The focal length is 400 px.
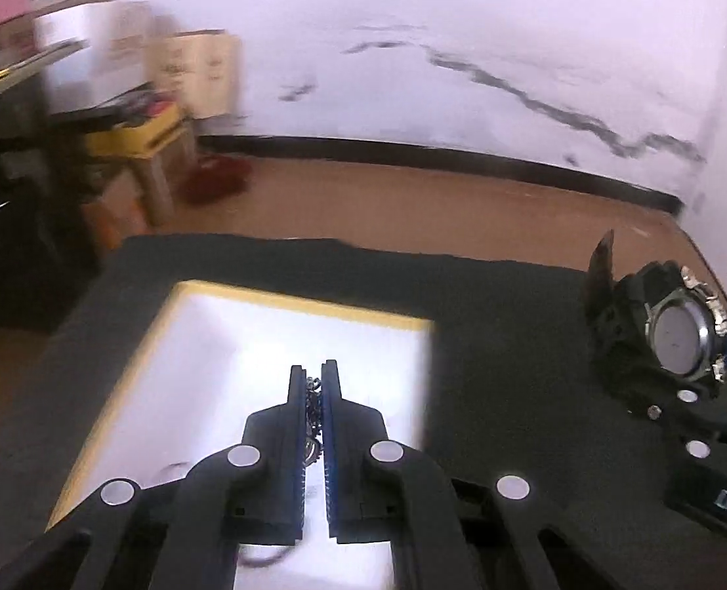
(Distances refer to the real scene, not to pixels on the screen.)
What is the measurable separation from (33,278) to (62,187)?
283 mm

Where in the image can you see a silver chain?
[313, 421]

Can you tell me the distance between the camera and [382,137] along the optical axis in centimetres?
160.8

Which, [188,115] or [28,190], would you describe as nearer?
[28,190]

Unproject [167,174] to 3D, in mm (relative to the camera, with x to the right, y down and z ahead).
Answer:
(-693, -434, 1273)

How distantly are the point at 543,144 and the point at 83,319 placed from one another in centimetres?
175.5

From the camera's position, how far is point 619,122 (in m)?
1.42

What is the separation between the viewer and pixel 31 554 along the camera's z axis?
4.0 cm

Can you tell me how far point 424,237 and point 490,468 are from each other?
1.07 m

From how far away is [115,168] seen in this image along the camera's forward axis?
1.08 m

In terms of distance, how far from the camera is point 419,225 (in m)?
1.42

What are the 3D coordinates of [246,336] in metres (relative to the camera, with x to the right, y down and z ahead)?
(-0.128, 0.047, 0.431)

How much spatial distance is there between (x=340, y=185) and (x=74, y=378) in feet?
4.32

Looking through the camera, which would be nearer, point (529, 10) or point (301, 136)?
point (529, 10)

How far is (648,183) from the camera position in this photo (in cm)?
159.7

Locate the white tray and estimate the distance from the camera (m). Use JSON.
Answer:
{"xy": [241, 335], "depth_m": 0.432}

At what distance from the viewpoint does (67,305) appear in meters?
0.96

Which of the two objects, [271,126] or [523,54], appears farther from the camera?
[271,126]

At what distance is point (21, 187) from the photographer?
73.6 cm
